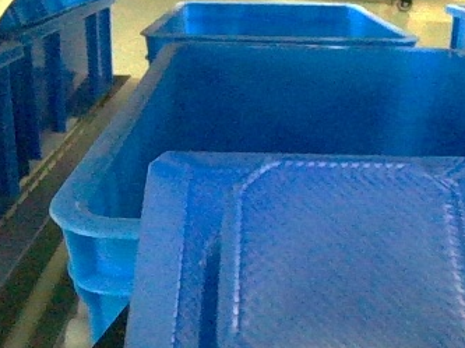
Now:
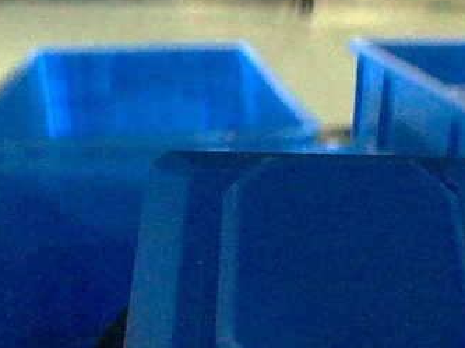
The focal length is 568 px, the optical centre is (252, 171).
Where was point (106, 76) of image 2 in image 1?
[236, 25]
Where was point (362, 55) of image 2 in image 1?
[458, 14]
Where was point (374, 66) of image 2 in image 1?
out of view
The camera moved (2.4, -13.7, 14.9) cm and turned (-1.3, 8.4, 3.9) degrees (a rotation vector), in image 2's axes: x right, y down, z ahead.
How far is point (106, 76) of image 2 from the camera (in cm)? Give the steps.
Same point in image 1: (236, 25)
Lens distortion: small
Corrected for the turn = (236, 25) rotated by (1.3, -8.4, -3.9) degrees = (141, 13)
Disparity in y = 13 - 76 = -63 px
Pixels from centre = 13 - 171 = -158 px
Depth = (focal length * move down - pixels from centre * move ahead) / disparity = (568 * (-13.7) - (-158) * 14.9) / (-63) = (-7781.6 - (-2354.2)) / (-63) = -5427.4 / (-63) = 86.1 cm
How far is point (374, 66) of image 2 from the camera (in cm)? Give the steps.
Same point in image 1: out of view, so can't triangulate
Estimated depth: about 81.2 cm
